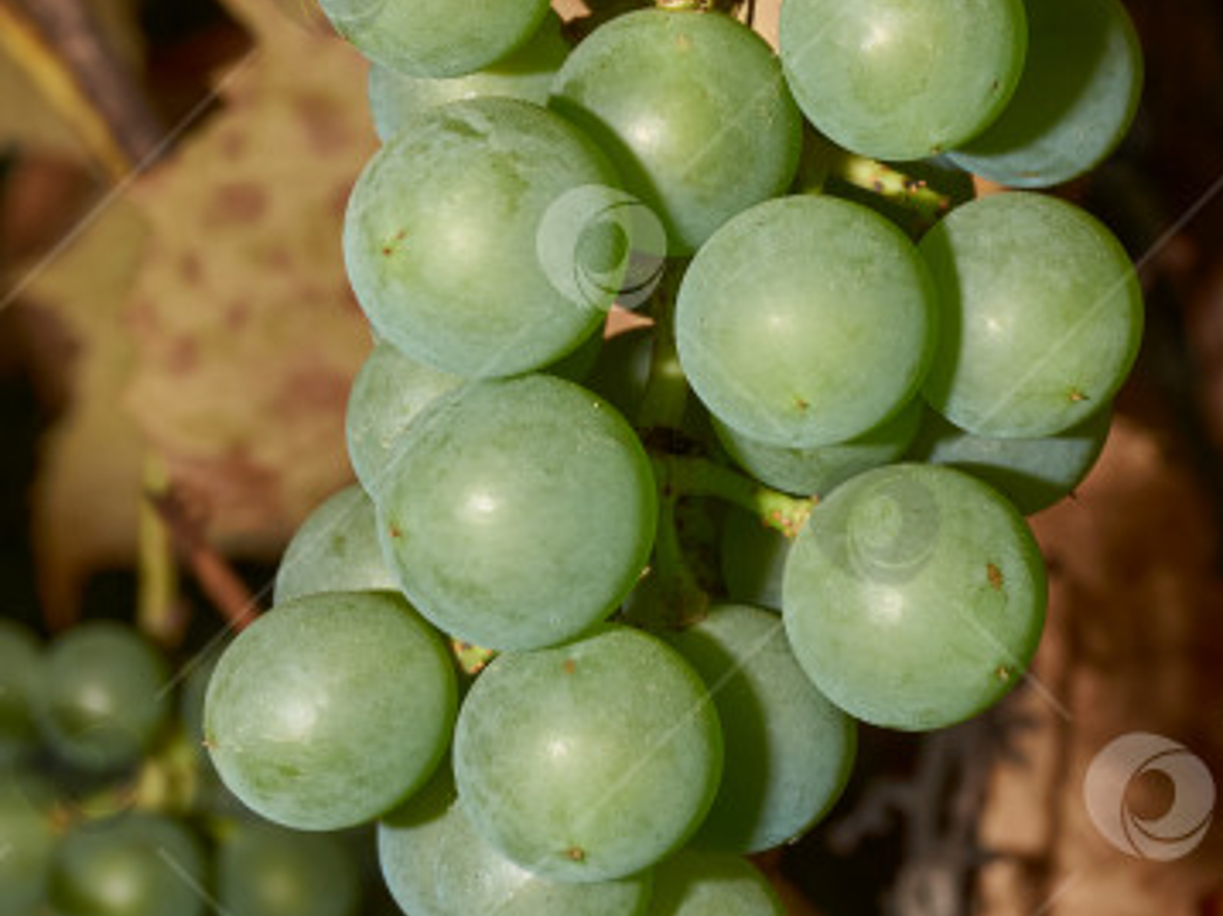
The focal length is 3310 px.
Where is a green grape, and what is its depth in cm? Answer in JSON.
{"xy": [490, 237], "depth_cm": 18.4}
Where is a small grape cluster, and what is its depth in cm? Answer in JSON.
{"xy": [719, 446], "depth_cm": 20.5}
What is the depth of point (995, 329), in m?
0.195
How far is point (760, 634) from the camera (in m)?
0.201
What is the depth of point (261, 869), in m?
0.300
